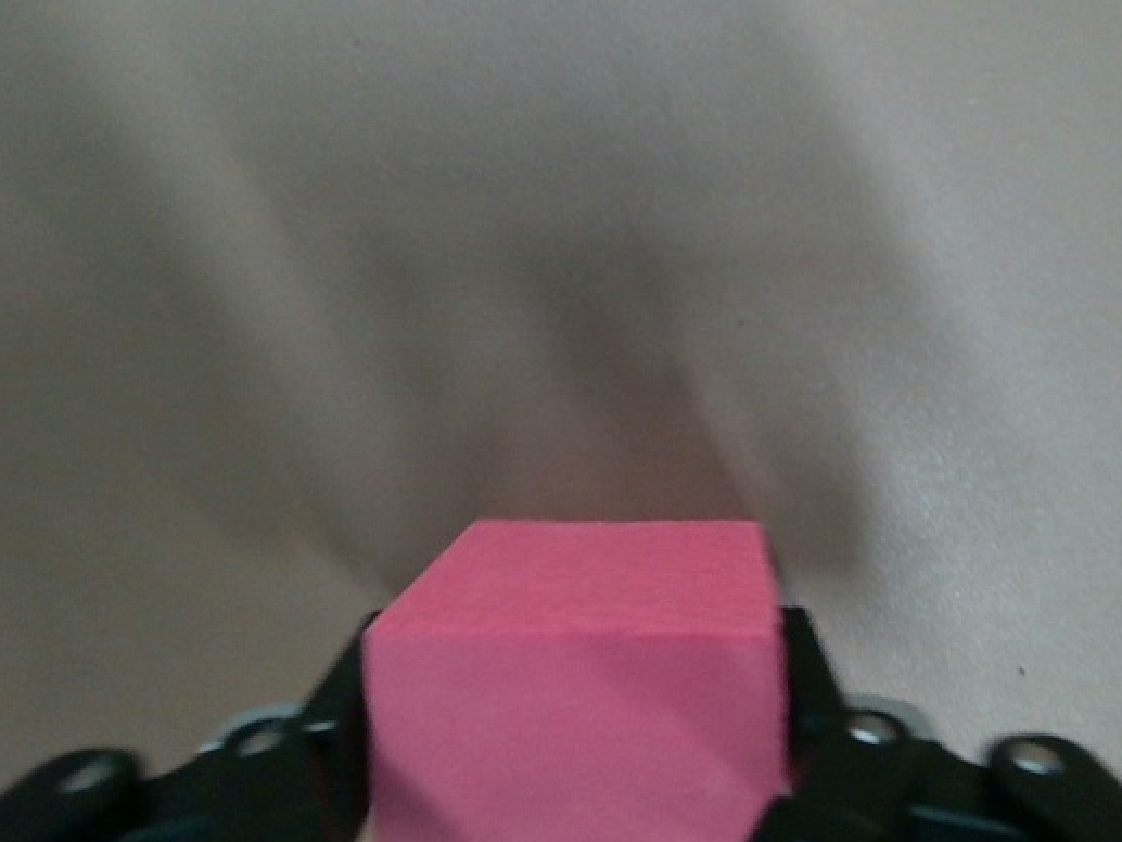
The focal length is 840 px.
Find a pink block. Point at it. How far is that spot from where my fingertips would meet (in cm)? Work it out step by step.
Where the fingertips would meet: pixel (590, 636), depth ≈ 16.4 cm
Pink block: pixel (576, 680), depth ≈ 11.8 cm
Ahead = object depth - fingertip depth = 11.8 - 16.4 = -4.6 cm
Right of the fingertips ≈ 0.1 cm
Down from the fingertips ≈ -1.1 cm
Total distance = √(ahead² + right² + down²) = √((-4.6)² + 0.1² + (-1.1)²) = 4.7 cm
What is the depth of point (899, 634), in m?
0.168
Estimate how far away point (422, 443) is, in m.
0.176
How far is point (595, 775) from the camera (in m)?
0.118
